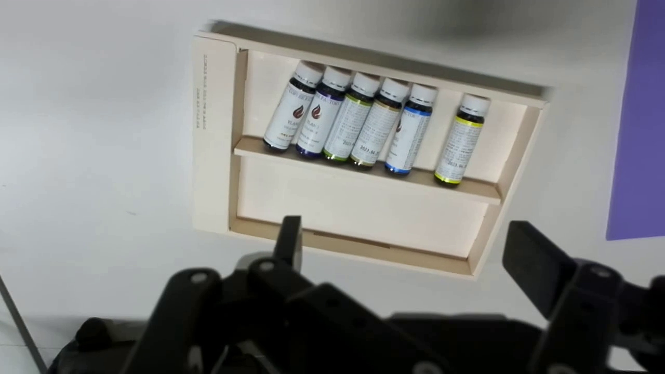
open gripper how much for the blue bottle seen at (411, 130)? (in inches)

Around 0.9in

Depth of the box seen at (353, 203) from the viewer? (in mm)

Around 375mm

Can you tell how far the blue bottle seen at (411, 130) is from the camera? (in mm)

Around 321mm

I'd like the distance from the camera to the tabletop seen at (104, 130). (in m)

Around 0.361m

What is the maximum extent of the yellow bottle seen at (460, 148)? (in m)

Around 0.079m

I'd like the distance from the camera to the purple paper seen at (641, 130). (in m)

Around 0.326m

